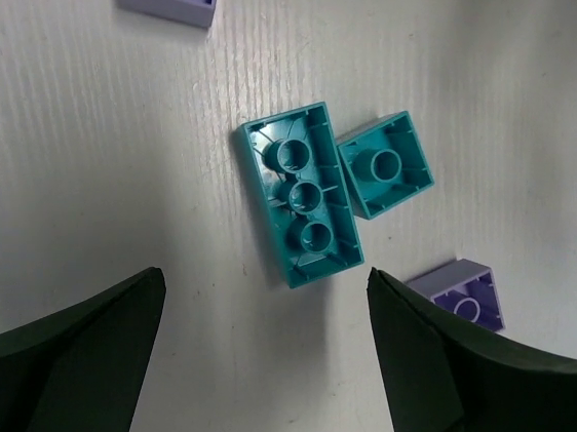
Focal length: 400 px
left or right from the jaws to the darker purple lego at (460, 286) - Right.
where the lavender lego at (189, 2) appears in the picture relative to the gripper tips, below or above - Above.
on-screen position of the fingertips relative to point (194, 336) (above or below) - Above.
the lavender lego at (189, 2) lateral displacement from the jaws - Left: 0.9 in.
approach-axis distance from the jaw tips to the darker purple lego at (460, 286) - 0.6 in.
